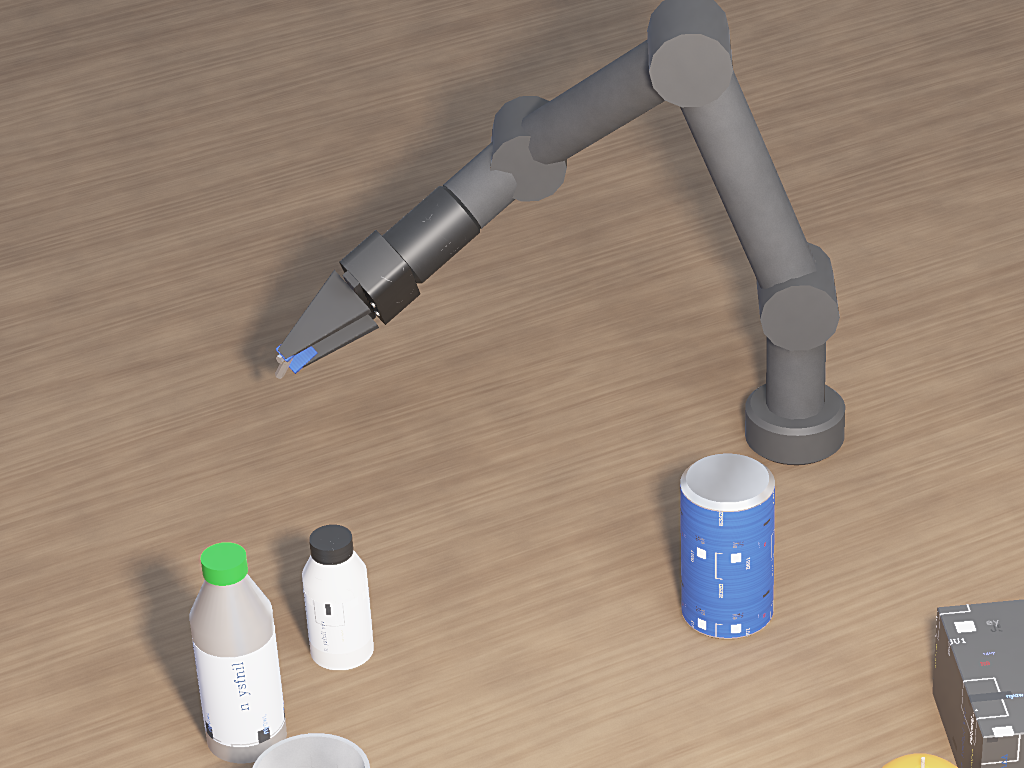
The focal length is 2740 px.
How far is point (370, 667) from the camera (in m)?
1.95
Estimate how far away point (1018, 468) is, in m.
2.11
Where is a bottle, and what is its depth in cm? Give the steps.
Pixel: (236, 658)
Opposite edges: (195, 658), (276, 647)
Span in pixels = sqrt((276 - 195)^2 + (658 - 647)^2) = 82 px
True span ≈ 5.4 cm
Depth = focal length * true span / span in pixels = 2740 * 5.4 / 82 = 180.4 cm
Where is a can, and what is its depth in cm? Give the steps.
Pixel: (727, 546)
Opposite edges: (727, 454), (727, 639)
Span in pixels = 639 - 454 = 185 px
True span ≈ 13.3 cm
Depth = focal length * true span / span in pixels = 2740 * 13.3 / 185 = 197.0 cm
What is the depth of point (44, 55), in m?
2.76
